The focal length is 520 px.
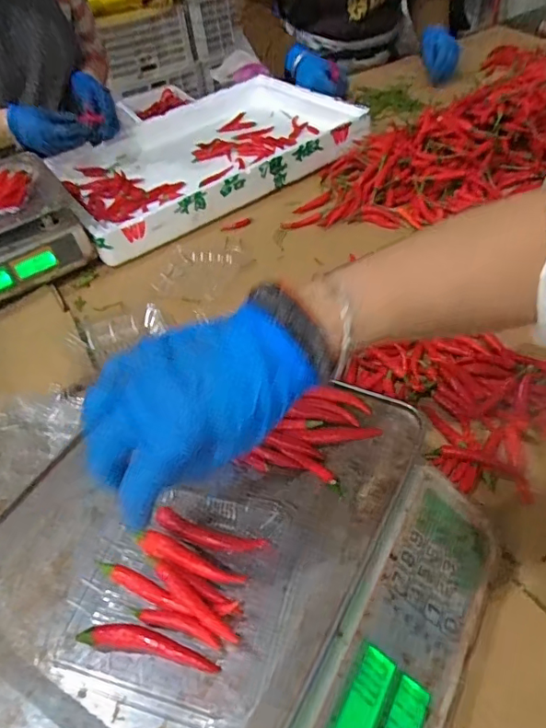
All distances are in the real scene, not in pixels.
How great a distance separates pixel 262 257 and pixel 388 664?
547 mm

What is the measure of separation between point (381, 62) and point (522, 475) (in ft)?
3.50

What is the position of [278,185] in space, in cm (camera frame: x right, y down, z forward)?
(0.9, -29.4, 87.3)

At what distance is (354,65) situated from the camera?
3.881ft

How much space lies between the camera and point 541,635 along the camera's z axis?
38.4cm

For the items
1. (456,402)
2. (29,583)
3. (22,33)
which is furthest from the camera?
(22,33)

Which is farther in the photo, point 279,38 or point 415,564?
point 279,38

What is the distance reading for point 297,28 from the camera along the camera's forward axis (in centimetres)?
116.9

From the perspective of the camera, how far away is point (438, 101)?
3.482 feet

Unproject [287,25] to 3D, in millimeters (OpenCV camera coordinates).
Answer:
(31, -727, 1152)

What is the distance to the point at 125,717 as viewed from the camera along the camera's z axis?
0.28 meters

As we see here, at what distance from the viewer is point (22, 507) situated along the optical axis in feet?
1.23

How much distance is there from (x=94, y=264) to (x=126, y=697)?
64.2 cm

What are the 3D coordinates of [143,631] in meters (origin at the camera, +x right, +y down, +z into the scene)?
(-0.075, 0.155, 0.297)

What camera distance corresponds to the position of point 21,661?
0.996 ft

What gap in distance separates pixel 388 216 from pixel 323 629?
0.61 m

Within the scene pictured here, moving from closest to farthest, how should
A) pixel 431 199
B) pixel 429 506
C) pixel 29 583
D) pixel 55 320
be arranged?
pixel 29 583 < pixel 429 506 < pixel 55 320 < pixel 431 199

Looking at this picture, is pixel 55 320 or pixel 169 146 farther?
pixel 169 146

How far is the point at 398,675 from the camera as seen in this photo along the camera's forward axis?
0.33m

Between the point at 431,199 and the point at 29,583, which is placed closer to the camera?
the point at 29,583

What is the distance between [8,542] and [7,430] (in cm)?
23.4

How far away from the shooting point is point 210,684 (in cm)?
28.4

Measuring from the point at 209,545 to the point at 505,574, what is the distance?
0.25 meters
